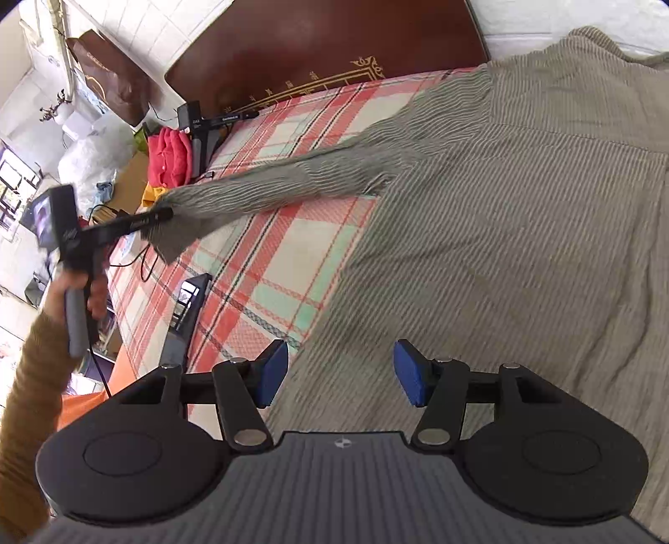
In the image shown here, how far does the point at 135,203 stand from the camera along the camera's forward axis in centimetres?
100.6

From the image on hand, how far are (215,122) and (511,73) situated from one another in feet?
2.007

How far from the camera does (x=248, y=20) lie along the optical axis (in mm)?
397

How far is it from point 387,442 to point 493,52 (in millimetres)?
478

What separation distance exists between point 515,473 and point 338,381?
0.178 m

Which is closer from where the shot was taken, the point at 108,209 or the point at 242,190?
the point at 242,190

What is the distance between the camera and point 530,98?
21.3 centimetres

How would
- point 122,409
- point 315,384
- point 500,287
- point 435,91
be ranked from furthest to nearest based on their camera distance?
point 435,91 → point 315,384 → point 500,287 → point 122,409

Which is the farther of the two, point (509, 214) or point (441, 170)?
point (441, 170)

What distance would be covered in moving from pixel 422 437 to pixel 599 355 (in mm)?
144

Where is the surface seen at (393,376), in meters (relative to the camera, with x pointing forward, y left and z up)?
(0.193, -0.033, -0.066)

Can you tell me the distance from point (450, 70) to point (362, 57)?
0.139 metres

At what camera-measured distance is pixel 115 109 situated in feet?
2.501

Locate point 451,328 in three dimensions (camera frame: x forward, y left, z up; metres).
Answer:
(0.187, -0.069, -0.034)

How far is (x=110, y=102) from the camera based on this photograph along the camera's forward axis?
0.713m

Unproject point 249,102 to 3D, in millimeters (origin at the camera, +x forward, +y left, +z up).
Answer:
(632, 216, 402)

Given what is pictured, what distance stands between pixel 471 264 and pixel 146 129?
1359 millimetres

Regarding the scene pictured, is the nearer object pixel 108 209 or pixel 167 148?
pixel 167 148

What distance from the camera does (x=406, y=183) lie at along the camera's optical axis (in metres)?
0.254

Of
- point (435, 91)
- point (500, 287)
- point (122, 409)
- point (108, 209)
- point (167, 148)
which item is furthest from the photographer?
point (108, 209)

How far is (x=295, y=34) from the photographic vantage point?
1.318 ft

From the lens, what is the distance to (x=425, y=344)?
0.192 metres

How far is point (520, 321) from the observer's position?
16.3cm
